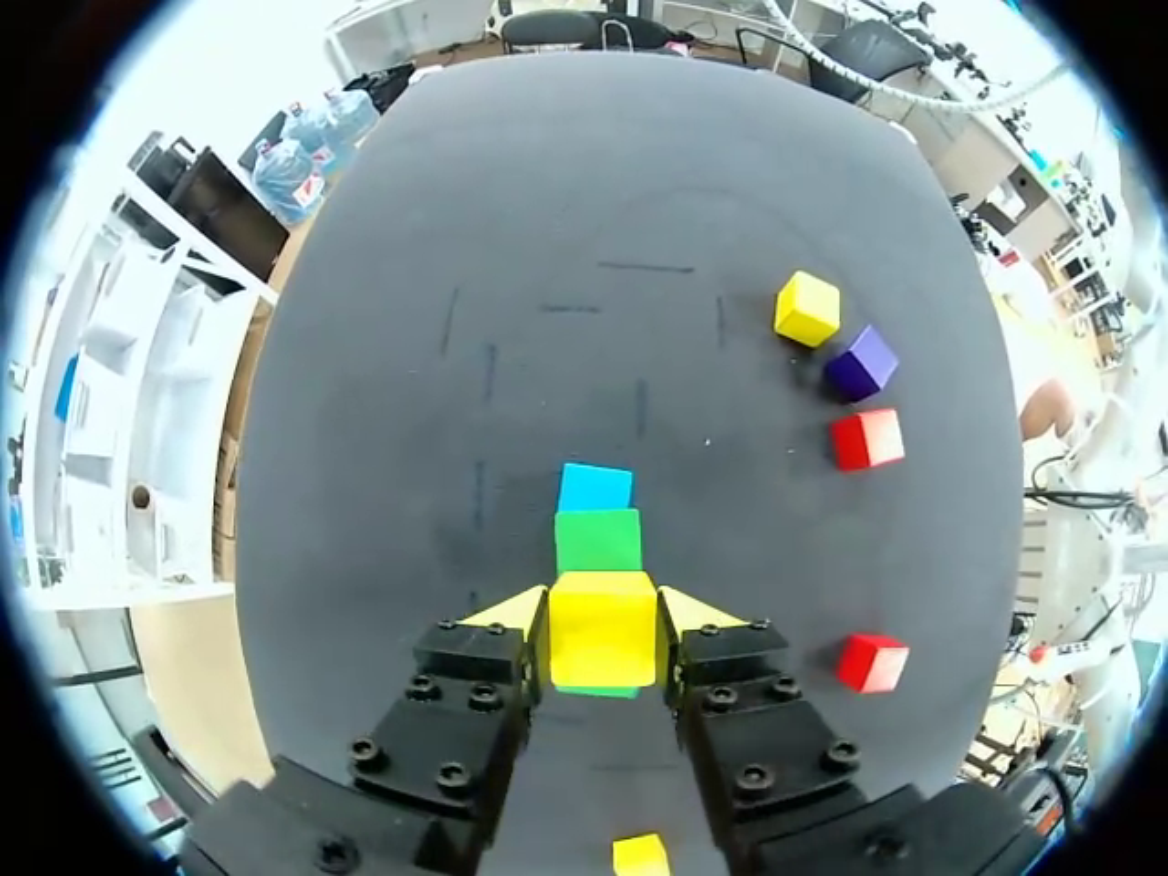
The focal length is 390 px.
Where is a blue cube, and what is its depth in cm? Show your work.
Position in the image: (590, 488)
Edge pixels: (561, 488), (632, 488)
Size in the image = 632 − 561 = 71 px
Physical size ≈ 3.1 cm
Distance = focal length × physical size / size in the image = 390 × 3.1 / 71 = 17.0 cm
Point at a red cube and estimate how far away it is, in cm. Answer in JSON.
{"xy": [865, 438], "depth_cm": 16.9}
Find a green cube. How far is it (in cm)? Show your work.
Position in the image: (594, 539)
Edge pixels: (555, 541), (639, 539)
Size in the image = √((639 − 555)² + (541 − 539)²) = 84 px
Physical size ≈ 3.0 cm
Distance = focal length × physical size / size in the image = 390 × 3.0 / 84 = 13.9 cm
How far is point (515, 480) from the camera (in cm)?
19.6
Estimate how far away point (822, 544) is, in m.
0.188
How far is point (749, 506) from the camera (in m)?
0.193
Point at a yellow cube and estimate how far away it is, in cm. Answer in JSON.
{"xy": [809, 302], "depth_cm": 18.0}
